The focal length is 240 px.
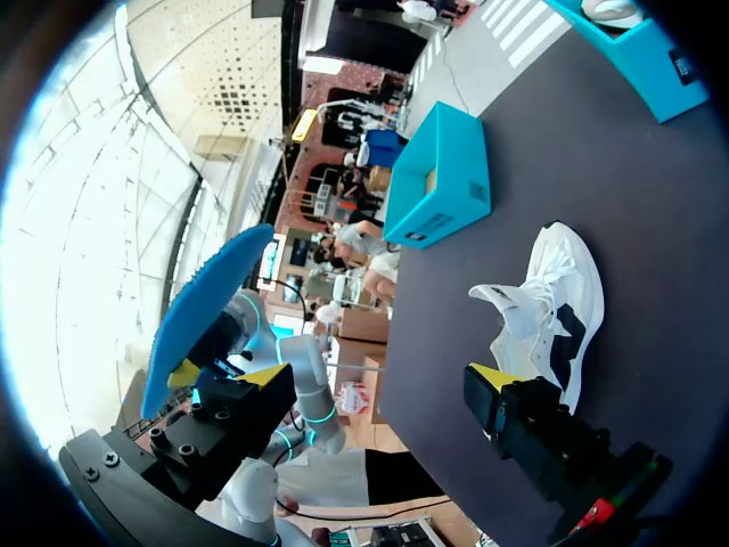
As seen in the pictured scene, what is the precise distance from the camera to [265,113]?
15.491 ft

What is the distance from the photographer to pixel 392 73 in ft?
13.111

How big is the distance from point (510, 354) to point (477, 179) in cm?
38.3

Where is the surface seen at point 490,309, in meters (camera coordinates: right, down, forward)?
(0.214, 0.056, 0.430)

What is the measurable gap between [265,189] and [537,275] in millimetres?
7171

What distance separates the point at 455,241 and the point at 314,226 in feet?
21.562

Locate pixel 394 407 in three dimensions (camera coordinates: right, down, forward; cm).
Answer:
(5.2, 45.5, 77.4)

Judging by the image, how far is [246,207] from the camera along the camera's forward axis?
557.6 centimetres

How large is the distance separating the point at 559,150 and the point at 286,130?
7154mm

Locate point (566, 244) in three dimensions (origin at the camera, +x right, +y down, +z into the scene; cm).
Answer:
(23.1, -4.4, 22.9)

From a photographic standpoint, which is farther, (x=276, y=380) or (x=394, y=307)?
(x=394, y=307)

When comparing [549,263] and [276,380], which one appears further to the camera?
[549,263]

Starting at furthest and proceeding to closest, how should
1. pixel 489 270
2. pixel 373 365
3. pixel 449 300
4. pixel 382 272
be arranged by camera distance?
pixel 373 365
pixel 382 272
pixel 449 300
pixel 489 270

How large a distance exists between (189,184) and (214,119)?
72.24 inches

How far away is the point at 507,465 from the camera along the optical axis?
267 mm

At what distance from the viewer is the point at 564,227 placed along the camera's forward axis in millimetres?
240

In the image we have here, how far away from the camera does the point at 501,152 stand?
0.435 metres

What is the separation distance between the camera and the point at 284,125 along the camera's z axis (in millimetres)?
5310

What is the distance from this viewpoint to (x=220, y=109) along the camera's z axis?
3.899m

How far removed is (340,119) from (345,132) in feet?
2.583

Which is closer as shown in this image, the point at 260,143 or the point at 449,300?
the point at 449,300

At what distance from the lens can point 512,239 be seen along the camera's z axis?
0.397m

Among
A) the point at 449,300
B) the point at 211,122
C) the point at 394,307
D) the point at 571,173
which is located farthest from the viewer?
the point at 211,122
